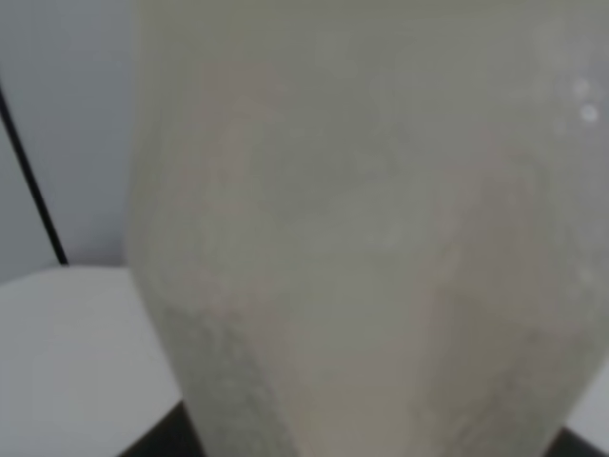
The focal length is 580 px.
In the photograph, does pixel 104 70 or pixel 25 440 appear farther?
pixel 104 70

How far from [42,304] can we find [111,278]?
0.088 feet

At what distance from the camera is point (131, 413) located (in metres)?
0.190

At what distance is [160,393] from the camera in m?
0.197

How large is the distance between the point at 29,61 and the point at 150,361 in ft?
0.428

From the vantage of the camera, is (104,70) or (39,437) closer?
(39,437)

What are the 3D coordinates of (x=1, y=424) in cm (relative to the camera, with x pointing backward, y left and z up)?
(-18.3, 9.7, -6.1)

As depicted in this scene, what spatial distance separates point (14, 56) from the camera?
23.1 centimetres

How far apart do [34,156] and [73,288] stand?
0.069 metres

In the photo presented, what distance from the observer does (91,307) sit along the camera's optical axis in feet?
0.732

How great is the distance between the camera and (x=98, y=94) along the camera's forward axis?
25.4 cm

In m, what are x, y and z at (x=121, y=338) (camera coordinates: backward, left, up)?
(-0.213, 0.069, -0.039)

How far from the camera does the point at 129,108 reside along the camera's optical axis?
0.262 meters

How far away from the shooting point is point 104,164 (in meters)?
0.272

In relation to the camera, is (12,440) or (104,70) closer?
(12,440)

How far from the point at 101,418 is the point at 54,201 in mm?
124

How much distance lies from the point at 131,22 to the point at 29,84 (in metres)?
0.049

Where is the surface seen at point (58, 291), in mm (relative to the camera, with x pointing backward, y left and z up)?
(-228, 98, -24)

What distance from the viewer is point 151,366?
0.675 ft

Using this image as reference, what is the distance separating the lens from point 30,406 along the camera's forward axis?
18.9 cm

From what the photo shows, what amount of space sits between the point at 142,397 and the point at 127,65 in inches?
5.53
